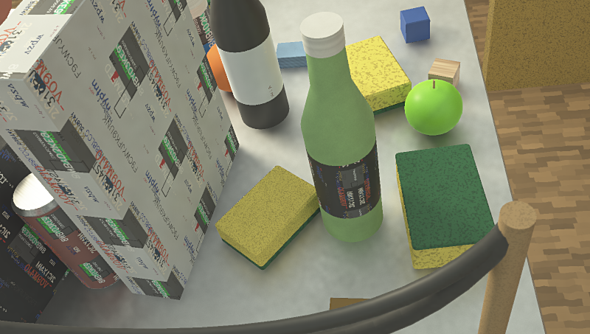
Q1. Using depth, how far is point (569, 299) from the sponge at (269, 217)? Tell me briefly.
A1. Around 1187 mm, point to point.

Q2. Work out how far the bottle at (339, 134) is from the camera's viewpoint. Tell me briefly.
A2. The bottle at (339, 134) sits about 427 mm away.

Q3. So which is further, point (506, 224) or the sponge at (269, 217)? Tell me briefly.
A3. The sponge at (269, 217) is more distant.

